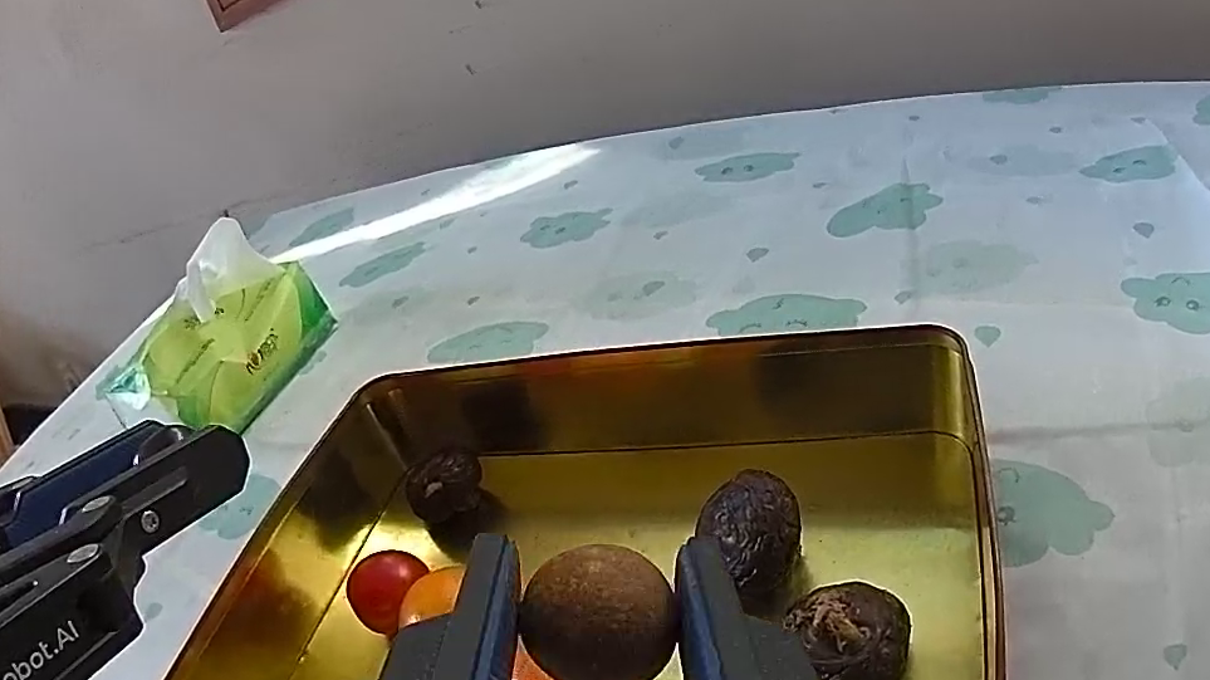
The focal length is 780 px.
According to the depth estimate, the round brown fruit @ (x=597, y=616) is 10 centimeters from the camera.
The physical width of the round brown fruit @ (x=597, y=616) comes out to 2 centimeters.
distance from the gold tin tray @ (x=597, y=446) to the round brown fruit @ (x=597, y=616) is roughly 20 centimeters
